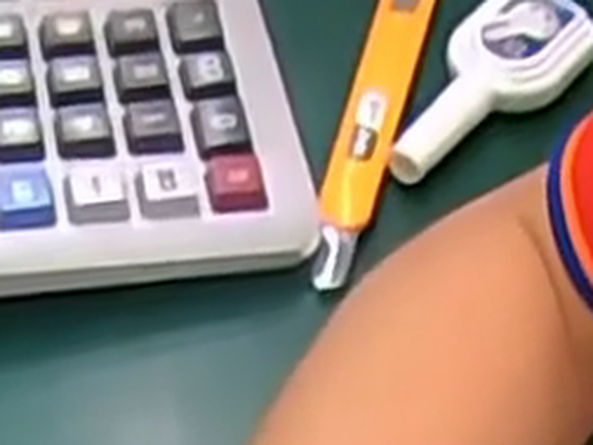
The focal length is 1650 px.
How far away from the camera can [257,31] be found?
0.525m

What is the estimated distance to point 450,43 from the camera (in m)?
0.533

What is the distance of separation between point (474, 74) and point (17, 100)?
143 mm

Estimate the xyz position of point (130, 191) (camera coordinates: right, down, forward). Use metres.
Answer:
(-0.047, -0.009, 0.476)

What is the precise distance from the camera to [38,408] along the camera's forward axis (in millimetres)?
468

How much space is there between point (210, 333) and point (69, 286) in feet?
0.142

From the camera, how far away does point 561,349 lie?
1.220 ft

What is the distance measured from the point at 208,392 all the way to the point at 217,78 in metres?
0.099

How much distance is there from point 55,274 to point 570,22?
18.7 centimetres

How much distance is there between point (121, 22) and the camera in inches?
20.32

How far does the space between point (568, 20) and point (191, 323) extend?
0.161 m

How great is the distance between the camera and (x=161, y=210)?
473mm

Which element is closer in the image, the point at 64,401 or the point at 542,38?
the point at 64,401

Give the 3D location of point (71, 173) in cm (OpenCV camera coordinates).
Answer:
(-6.4, -1.4, 47.3)

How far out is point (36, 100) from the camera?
492mm

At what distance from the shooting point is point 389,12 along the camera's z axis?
55.3 centimetres

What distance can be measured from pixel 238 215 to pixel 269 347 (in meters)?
0.039

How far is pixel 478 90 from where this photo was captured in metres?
0.517

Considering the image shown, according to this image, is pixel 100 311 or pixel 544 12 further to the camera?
pixel 544 12

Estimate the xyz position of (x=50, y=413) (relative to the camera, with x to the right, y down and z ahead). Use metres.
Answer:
(-0.068, 0.053, 0.466)
